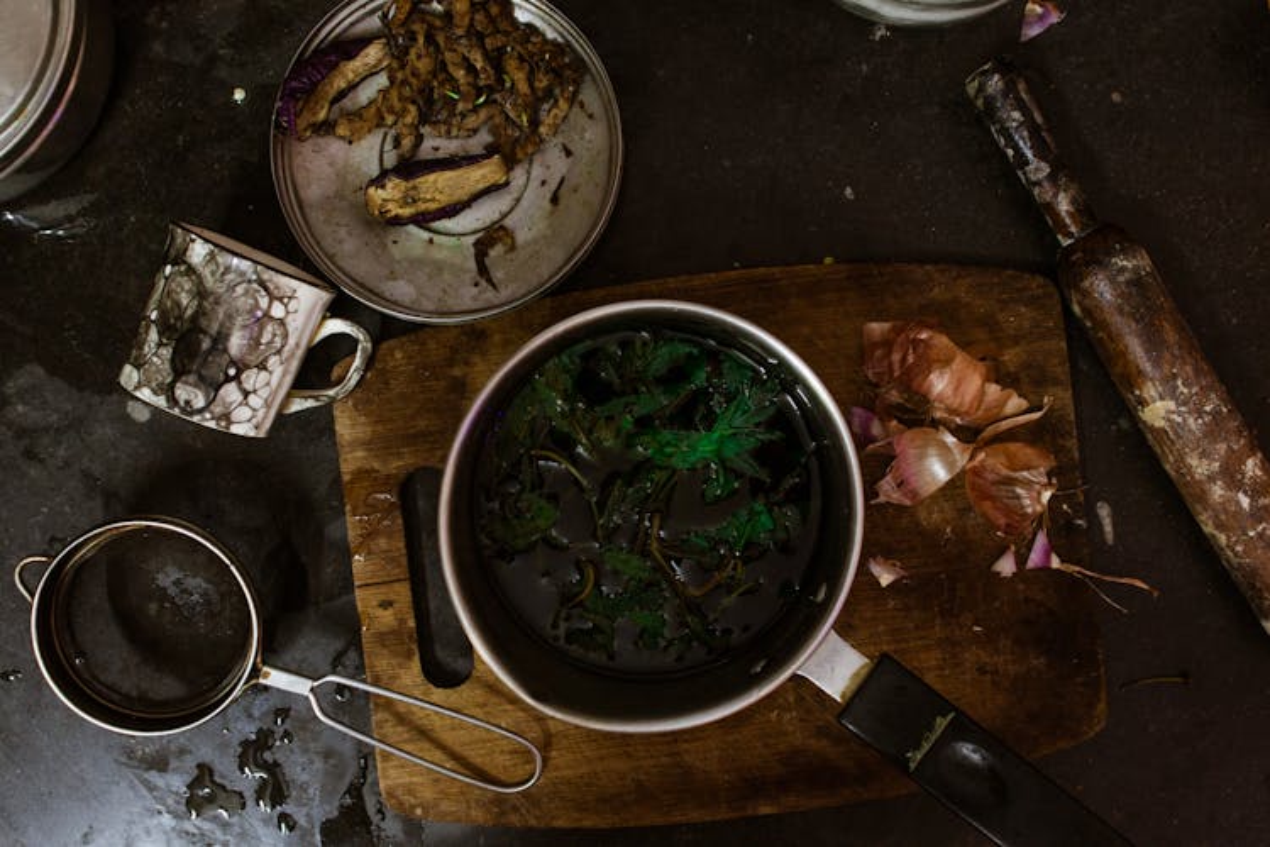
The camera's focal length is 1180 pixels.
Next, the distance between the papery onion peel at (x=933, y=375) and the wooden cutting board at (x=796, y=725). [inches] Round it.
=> About 7 inches
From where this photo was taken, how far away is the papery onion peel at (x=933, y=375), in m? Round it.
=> About 0.54 metres
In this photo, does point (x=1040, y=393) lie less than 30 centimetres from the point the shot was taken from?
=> No
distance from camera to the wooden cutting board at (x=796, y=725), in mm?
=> About 557 millimetres
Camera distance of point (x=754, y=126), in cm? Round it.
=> About 61 centimetres
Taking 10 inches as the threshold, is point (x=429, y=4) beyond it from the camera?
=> Yes
